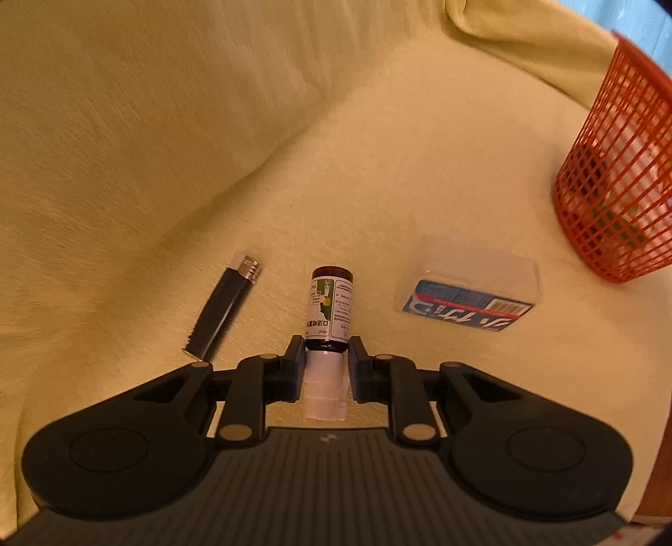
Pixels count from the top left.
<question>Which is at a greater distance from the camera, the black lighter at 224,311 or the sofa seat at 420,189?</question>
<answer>the sofa seat</answer>
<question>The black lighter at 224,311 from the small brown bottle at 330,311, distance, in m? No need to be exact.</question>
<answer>0.09 meters</answer>
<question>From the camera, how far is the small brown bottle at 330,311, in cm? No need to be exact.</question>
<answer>16 centimeters</answer>
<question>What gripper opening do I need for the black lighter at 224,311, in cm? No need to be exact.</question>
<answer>2 centimeters</answer>
